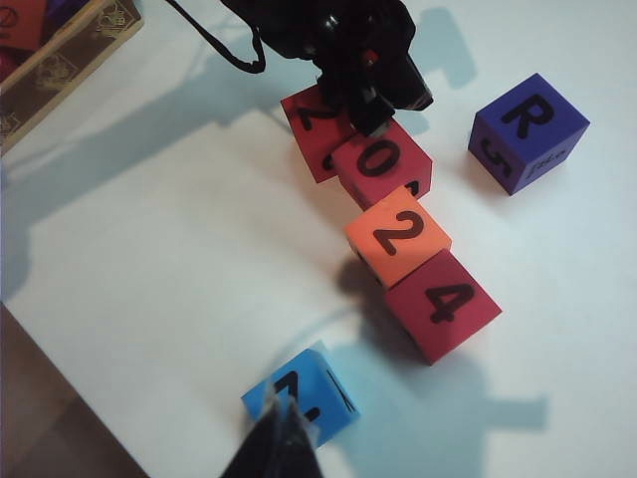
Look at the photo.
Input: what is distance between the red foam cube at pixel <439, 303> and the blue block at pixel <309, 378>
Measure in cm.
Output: 9.1 centimetres.
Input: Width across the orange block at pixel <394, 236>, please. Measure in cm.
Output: 5.1 centimetres.
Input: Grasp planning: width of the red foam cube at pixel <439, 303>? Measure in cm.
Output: 5.0 centimetres.
